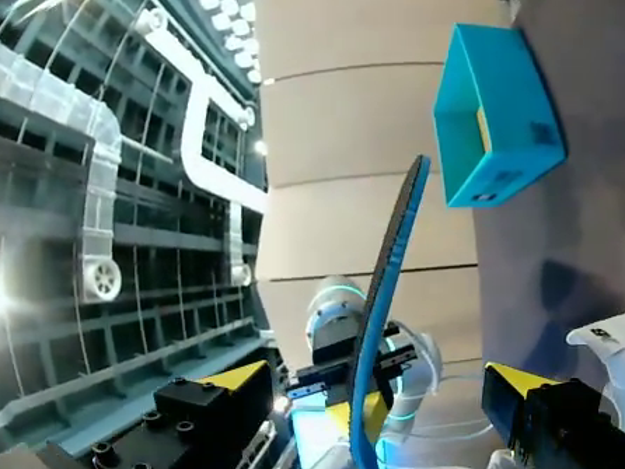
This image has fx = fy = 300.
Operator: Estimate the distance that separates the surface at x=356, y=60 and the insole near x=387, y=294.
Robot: approximately 208.8 centimetres
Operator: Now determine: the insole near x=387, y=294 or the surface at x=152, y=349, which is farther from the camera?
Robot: the surface at x=152, y=349
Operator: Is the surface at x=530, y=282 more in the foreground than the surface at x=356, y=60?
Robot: yes
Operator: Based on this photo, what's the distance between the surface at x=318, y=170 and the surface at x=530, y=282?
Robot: approximately 168.0 centimetres
